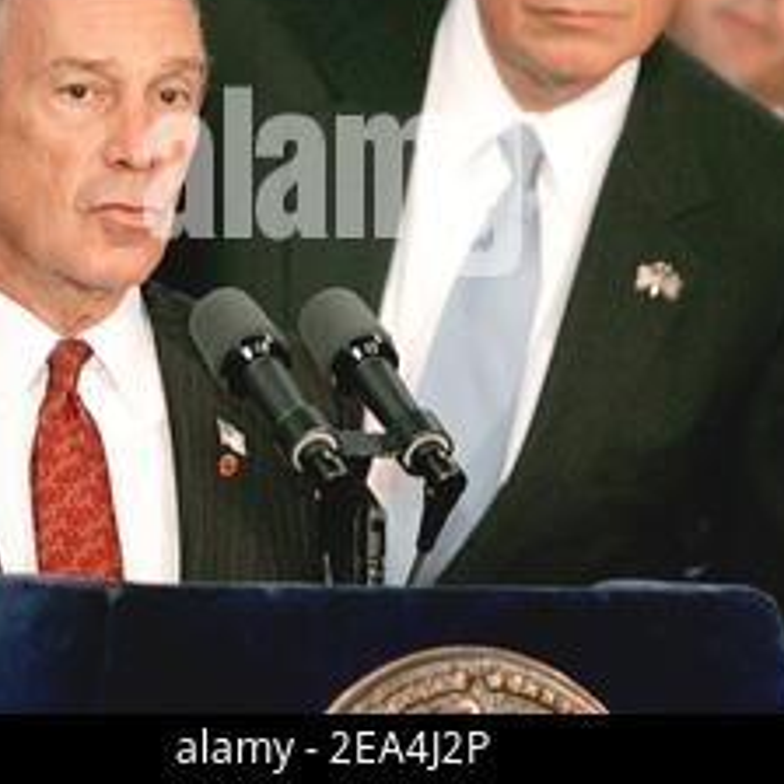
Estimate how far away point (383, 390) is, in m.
6.059
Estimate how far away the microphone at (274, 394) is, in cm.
603.5
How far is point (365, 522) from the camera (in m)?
6.094
